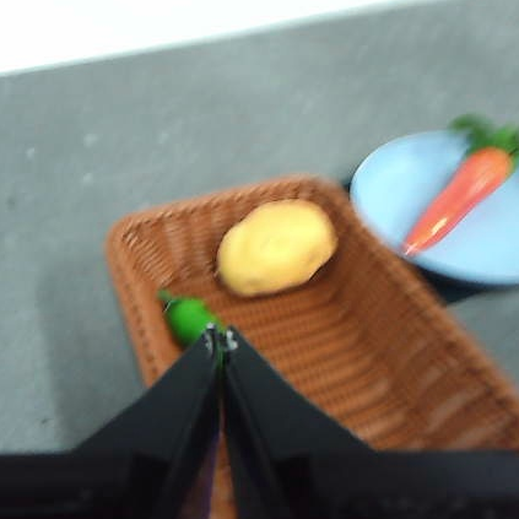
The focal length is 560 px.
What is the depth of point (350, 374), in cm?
38.4
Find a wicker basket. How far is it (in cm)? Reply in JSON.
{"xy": [362, 339], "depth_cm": 40.4}
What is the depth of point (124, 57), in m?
0.766
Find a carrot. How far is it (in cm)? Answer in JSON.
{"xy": [496, 151], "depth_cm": 53.2}
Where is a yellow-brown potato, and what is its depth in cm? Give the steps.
Pixel: (275, 249)
Opposite edges: (217, 262), (334, 229)
Apparent span = √((334 − 217)² + (262 − 229)²) = 122 px
Physical span ≈ 9.2 cm
Distance from the camera = focal length × physical span / apparent span = 560 × 9.2 / 122 = 42.2 cm
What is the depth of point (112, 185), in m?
0.561
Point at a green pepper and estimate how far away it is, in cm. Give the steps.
Pixel: (188, 317)
Opposite edges: (167, 321), (204, 303)
Apparent span = √((204 − 167)² + (321 − 303)²) = 41 px
Physical span ≈ 2.8 cm
Distance from the camera = focal length × physical span / apparent span = 560 × 2.8 / 41 = 38.2 cm
